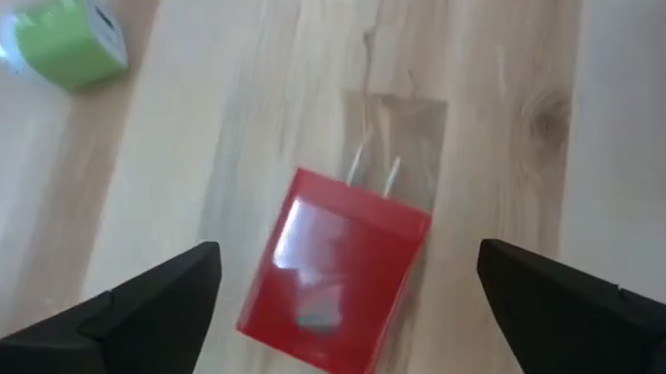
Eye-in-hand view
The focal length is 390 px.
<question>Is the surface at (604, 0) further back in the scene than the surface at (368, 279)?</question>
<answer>yes</answer>
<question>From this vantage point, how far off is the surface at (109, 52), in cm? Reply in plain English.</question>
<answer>16.1 cm, roughly.</answer>
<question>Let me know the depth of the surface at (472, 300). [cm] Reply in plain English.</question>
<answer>Roughly 14.4 cm.</answer>
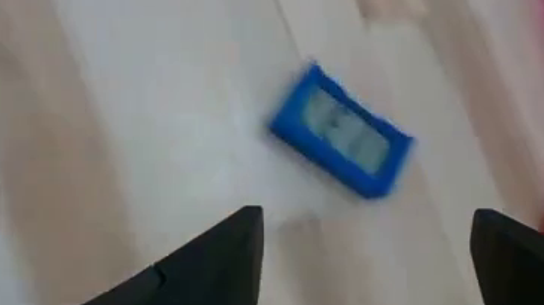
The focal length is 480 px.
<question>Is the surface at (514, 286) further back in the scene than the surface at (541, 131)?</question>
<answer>no</answer>
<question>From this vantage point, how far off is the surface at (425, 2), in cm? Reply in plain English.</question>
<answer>26.2 cm, roughly.</answer>
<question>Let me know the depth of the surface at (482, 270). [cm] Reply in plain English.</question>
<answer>Roughly 9.6 cm.</answer>
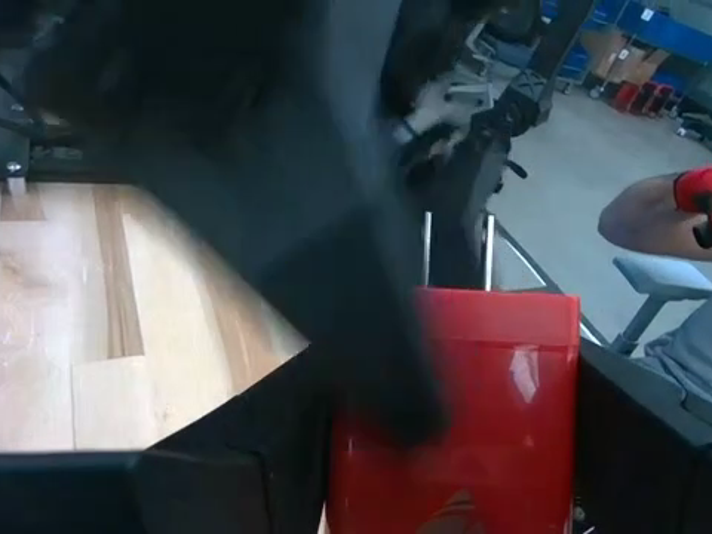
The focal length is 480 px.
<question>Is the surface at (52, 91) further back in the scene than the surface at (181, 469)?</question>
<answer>yes</answer>
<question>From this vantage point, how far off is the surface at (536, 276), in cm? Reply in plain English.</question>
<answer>224.3 cm, roughly.</answer>
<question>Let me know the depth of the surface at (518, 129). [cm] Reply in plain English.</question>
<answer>Roughly 66.5 cm.</answer>
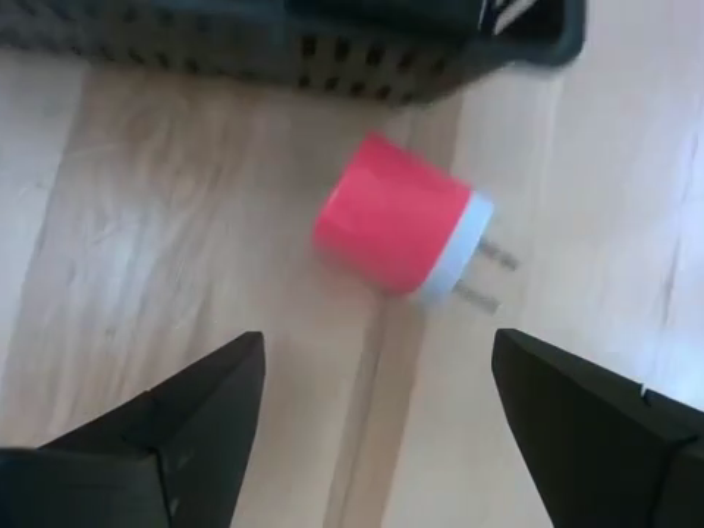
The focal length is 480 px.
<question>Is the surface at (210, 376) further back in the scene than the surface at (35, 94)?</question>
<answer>no</answer>
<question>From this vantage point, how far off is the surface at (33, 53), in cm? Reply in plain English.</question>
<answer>13.0 cm, roughly.</answer>
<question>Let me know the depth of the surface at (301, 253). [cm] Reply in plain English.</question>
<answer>Roughly 13.9 cm.</answer>
